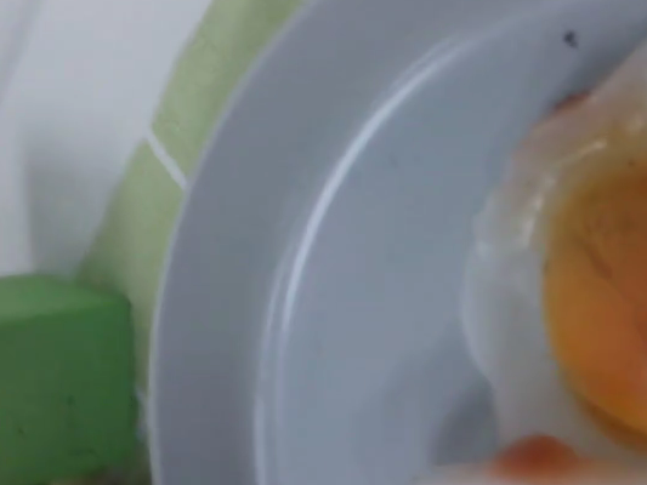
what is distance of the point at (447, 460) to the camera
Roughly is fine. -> 17 cm
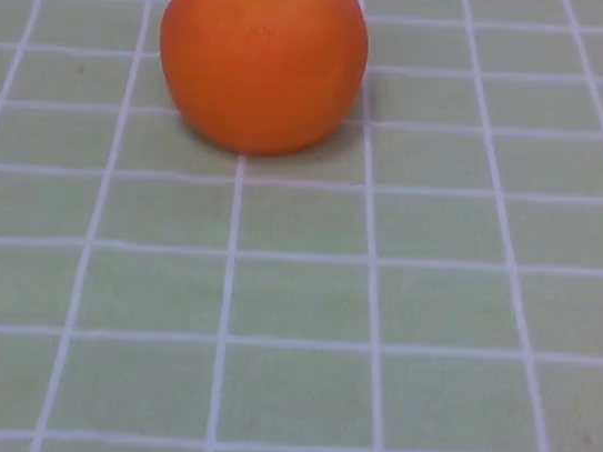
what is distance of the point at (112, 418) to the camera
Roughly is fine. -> 28 cm
